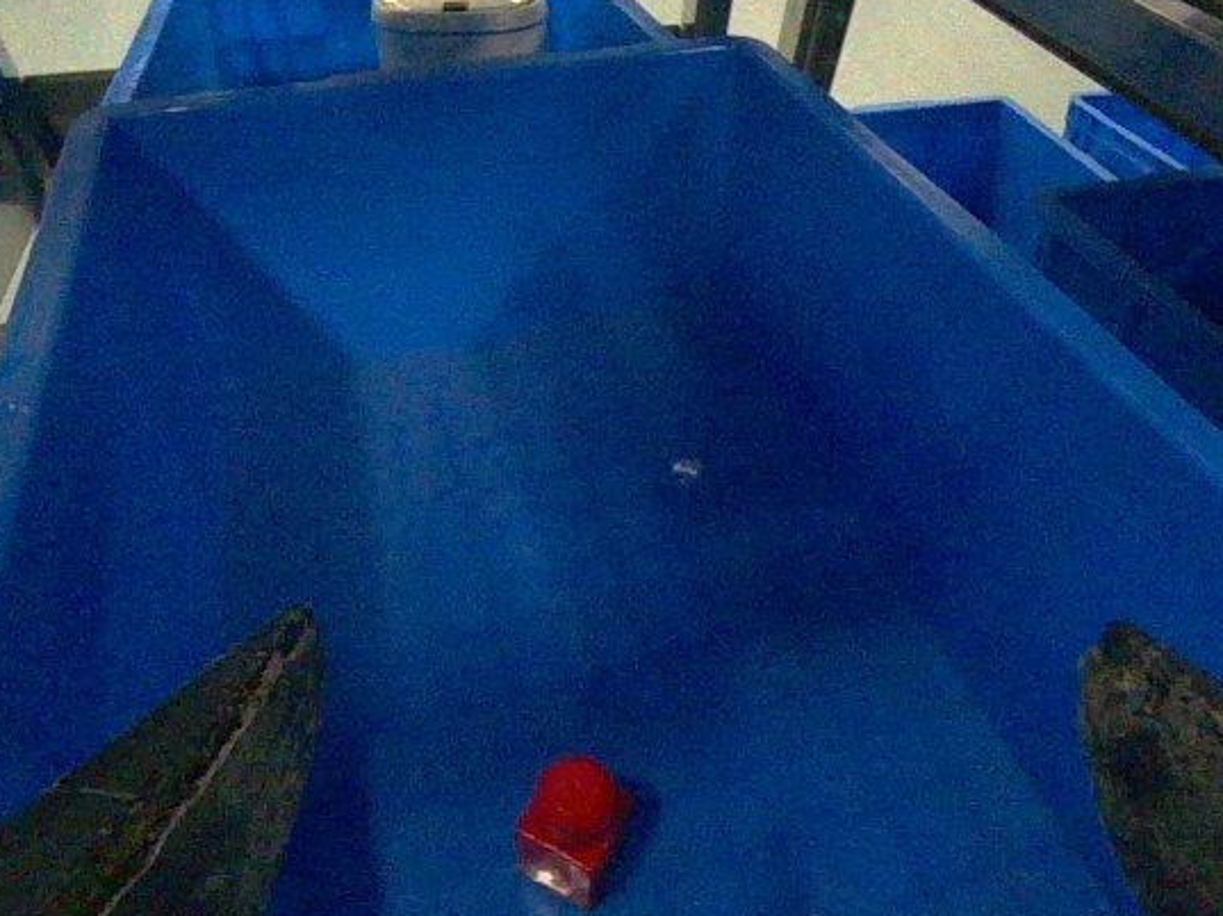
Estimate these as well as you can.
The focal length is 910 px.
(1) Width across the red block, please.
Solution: Roughly 35 mm
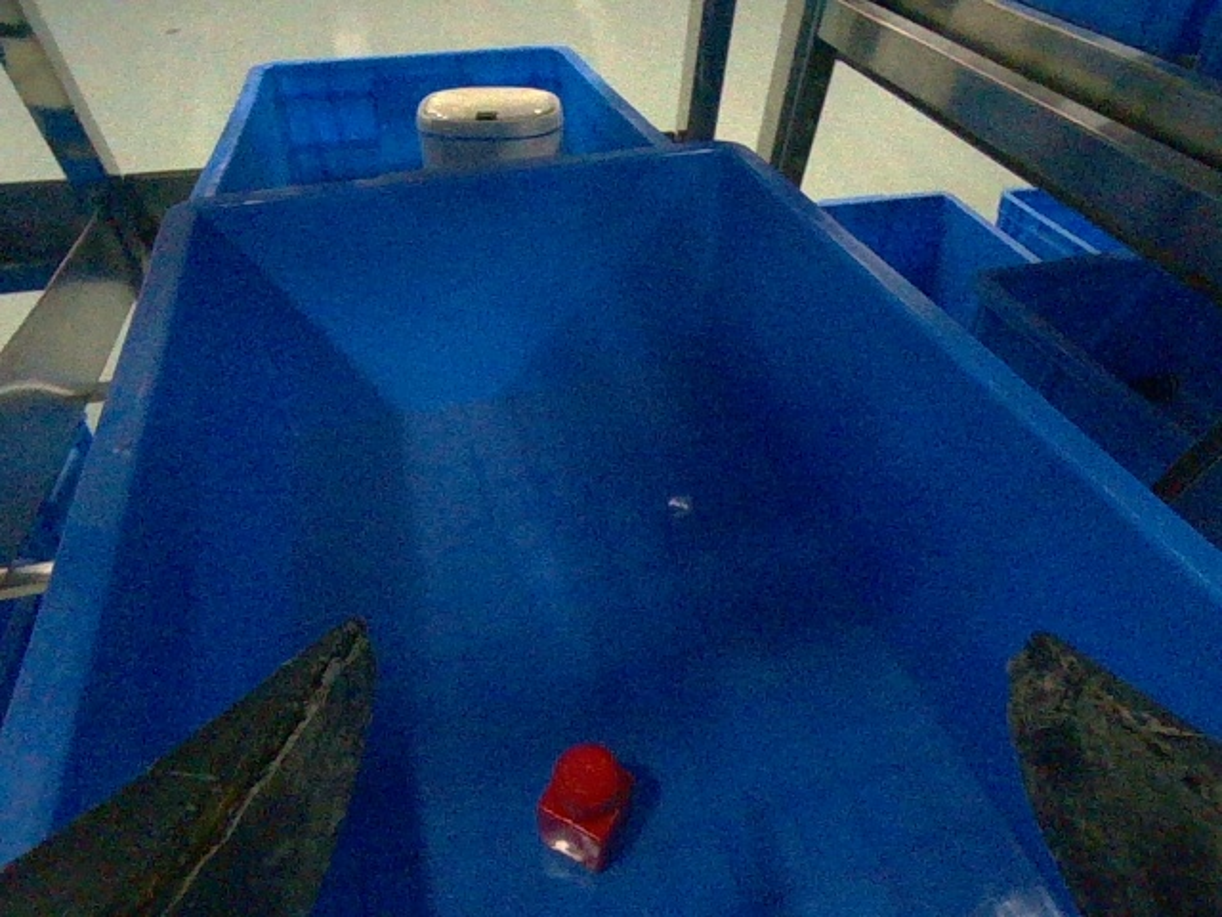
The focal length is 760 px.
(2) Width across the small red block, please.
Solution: Roughly 33 mm
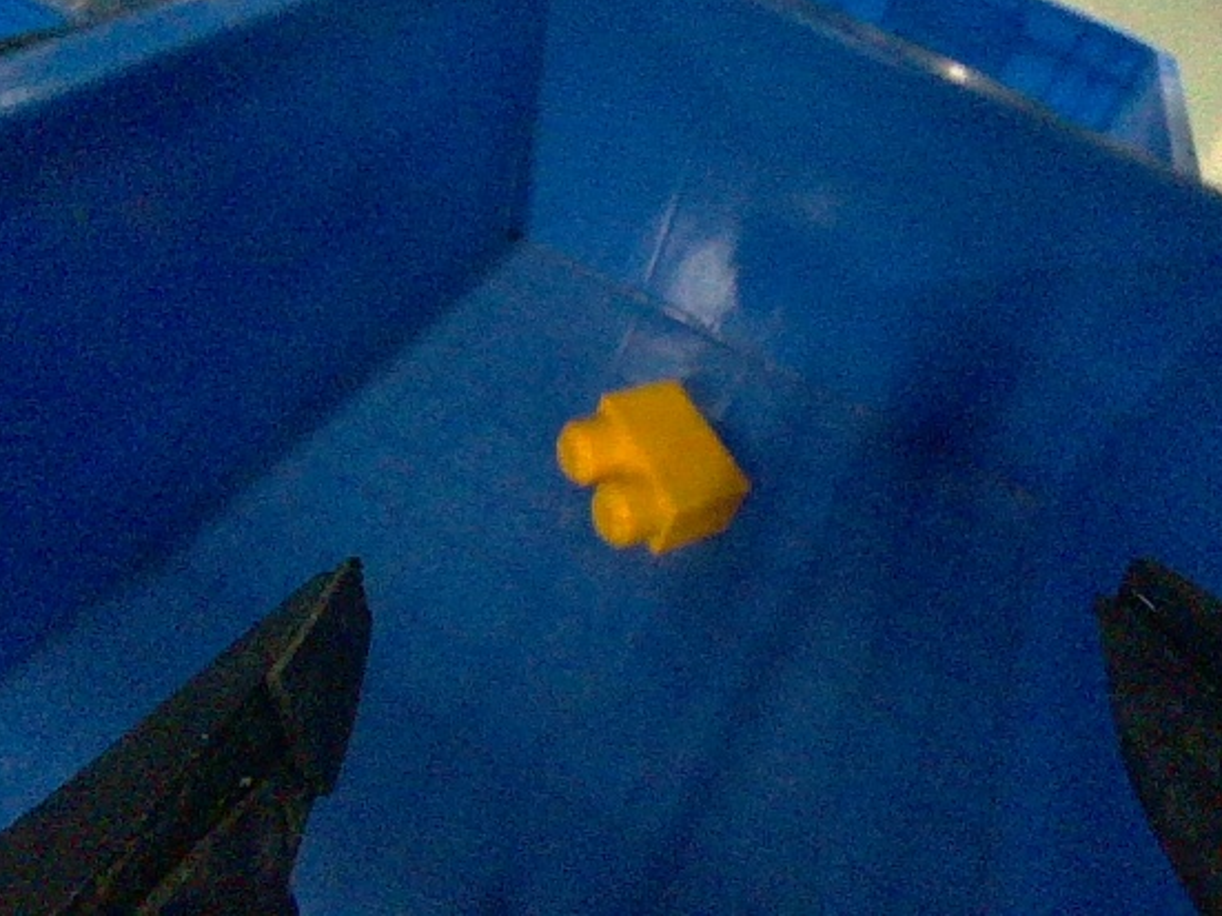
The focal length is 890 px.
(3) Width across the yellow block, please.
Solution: Roughly 58 mm
